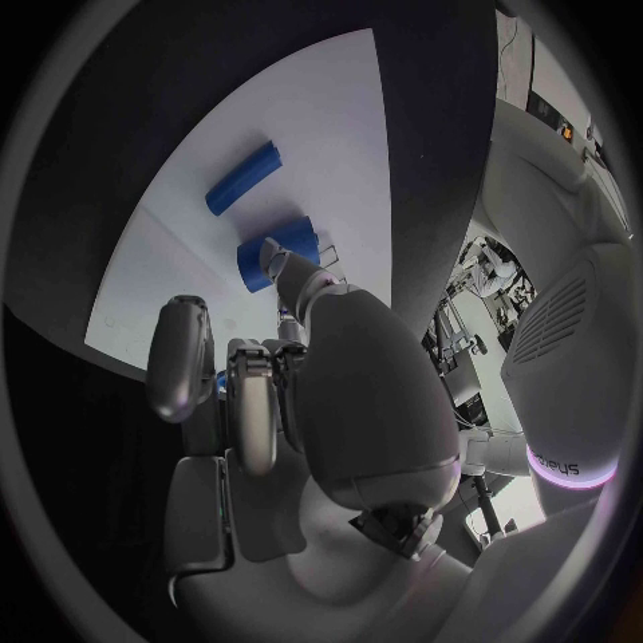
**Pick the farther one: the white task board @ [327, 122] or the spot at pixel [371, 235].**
The spot at pixel [371, 235].

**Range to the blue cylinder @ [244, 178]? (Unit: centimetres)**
8.9 centimetres.

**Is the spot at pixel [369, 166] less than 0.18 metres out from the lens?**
Yes.

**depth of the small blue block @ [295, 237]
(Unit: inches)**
4.8 inches.

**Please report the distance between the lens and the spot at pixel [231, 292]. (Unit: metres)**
0.169 metres.

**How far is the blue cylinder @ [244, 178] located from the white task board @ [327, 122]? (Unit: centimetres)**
6.0 centimetres.

